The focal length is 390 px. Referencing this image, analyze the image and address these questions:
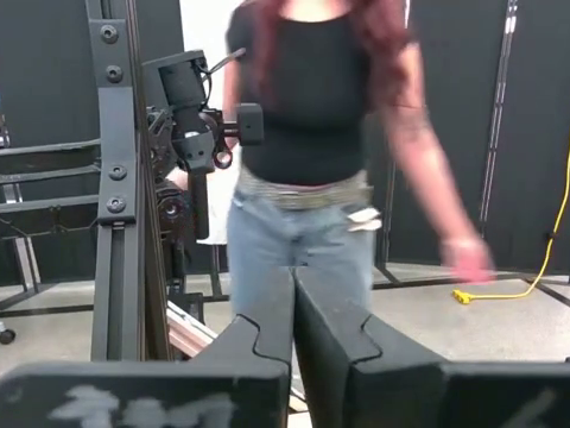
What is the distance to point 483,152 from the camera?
7.498 ft

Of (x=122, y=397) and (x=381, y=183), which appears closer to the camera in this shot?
(x=122, y=397)

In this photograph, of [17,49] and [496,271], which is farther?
[496,271]

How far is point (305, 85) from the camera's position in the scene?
2.545 feet

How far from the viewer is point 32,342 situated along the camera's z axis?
168.1 centimetres

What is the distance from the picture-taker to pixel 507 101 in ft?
7.276

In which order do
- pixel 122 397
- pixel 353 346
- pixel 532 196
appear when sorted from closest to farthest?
pixel 122 397 → pixel 353 346 → pixel 532 196

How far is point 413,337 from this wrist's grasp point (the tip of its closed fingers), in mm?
1817

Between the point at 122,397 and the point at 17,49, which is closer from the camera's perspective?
the point at 122,397

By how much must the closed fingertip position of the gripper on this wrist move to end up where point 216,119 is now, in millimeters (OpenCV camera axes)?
(-92, -143, 389)

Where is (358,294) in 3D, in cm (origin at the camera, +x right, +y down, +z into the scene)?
(16.5, 18.4, 89.8)

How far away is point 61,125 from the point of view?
76.63 inches

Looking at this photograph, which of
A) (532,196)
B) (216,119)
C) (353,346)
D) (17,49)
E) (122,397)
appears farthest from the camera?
(532,196)

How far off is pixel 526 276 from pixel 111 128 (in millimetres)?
2654

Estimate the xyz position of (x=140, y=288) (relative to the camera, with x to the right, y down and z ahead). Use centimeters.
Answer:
(-6.9, 3.5, 17.8)

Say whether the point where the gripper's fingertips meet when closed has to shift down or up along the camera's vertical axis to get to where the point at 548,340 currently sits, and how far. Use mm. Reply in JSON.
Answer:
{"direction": "down", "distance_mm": 529}

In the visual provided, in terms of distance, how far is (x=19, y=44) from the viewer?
182.2 cm

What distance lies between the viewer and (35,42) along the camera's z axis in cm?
182.8

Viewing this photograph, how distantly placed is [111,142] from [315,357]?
6.35 inches

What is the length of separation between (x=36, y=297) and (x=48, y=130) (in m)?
0.957

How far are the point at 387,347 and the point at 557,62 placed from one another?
105.75 inches

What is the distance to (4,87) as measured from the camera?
1863mm

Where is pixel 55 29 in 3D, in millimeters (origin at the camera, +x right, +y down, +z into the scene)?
(-1153, -927, 1826)

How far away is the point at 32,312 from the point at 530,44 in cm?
301.6

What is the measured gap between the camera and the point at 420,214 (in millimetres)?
2373

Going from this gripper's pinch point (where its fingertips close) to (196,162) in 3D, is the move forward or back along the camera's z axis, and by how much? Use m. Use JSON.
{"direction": "forward", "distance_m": 0.368}

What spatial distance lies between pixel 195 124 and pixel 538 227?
8.099ft
